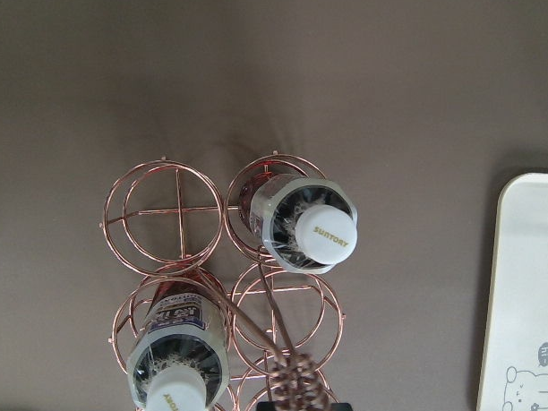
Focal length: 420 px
What distance separates the surface at column 35, row 398 from the camera in centimetres? Leave out the unit.
Answer:
42.7
How far away from the viewer does the surface at column 274, row 277 sit in centimetres? Leave out the unit.
Answer:
43.6
Tell me the distance from the viewpoint to the surface at column 337, row 331. [centimetres] Leave out the unit.
Answer:
44.6
Can you measure the surface at column 35, row 398 to the surface at column 337, row 331 in centimetres? Leave out the unit.
Answer:
32.0
How far back from the lens is the surface at column 367, row 106 in centimetres? Leave out the unit.
Answer:
42.8
Give me the direct distance from the surface at column 45, row 149 to the surface at column 367, row 106. [centimetres] Leave out the unit.
Answer:
32.4
How far does the surface at column 98, row 157 lie from the point of view of this shot in centimetres? Leave out the unit.
Answer:
41.2
